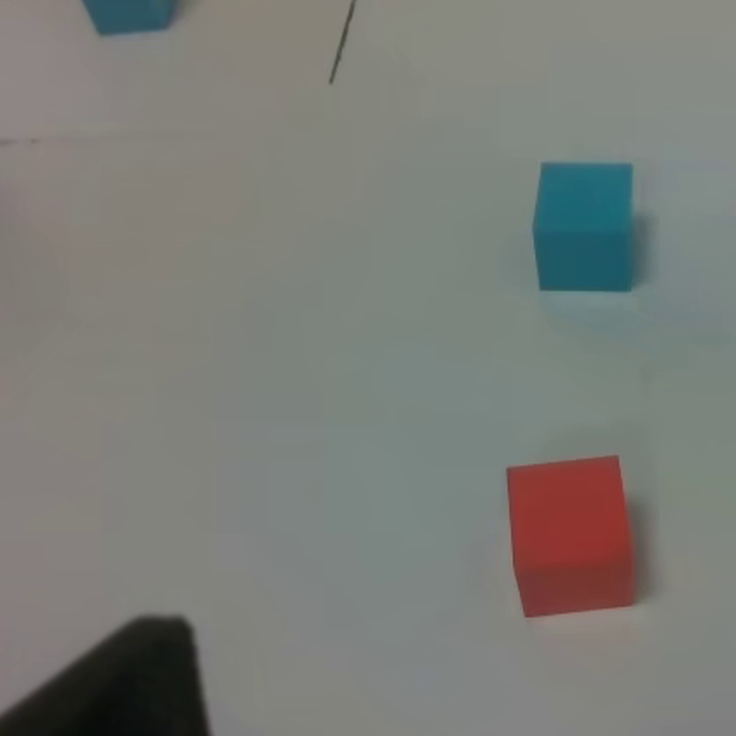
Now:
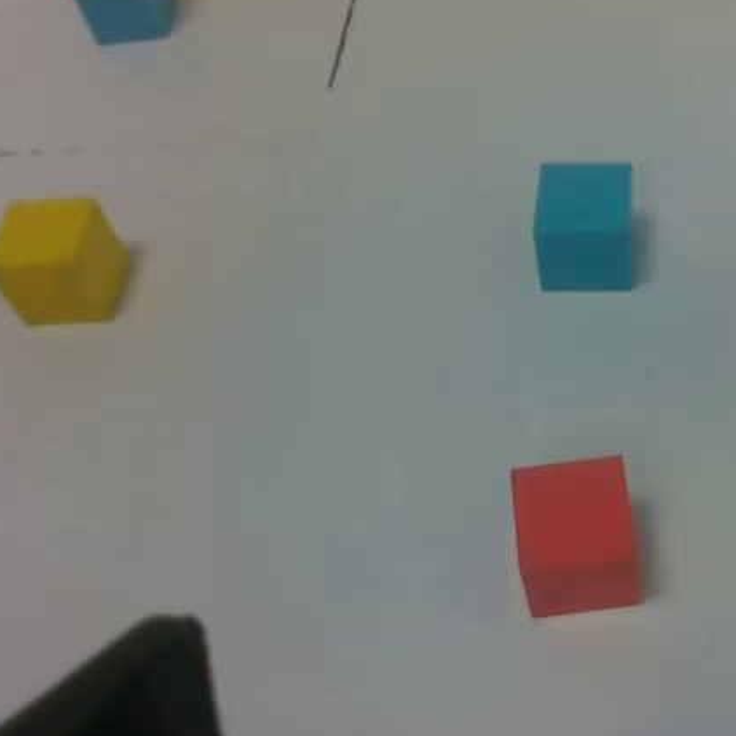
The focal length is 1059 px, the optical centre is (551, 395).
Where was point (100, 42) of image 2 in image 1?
[100, 32]
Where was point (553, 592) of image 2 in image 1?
[547, 591]
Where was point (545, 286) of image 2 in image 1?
[542, 287]
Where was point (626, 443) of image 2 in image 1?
[622, 444]
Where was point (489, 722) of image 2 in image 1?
[480, 721]
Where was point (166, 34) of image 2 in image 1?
[166, 26]
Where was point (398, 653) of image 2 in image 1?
[390, 650]
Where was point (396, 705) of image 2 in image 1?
[388, 702]
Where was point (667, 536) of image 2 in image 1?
[661, 537]
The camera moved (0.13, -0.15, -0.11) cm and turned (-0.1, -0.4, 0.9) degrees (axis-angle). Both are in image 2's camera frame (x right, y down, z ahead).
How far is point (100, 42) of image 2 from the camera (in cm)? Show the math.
In image 1: (100, 32)
Lens distortion: small
Without the rotation = (100, 32) rotated by (0.1, 0.4, -0.9) degrees = (103, 38)
Disparity in y = 38 − 42 = -4 px, too small to triangulate
Depth ≈ 61.3 cm
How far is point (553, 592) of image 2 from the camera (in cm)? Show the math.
In image 1: (547, 591)
Lens distortion: small
Without the rotation = (547, 591) rotated by (0.1, 0.4, -0.9) degrees = (557, 589)
Disparity in x = 557 − 553 = 4 px, too small to triangulate
Depth ≈ 36.7 cm
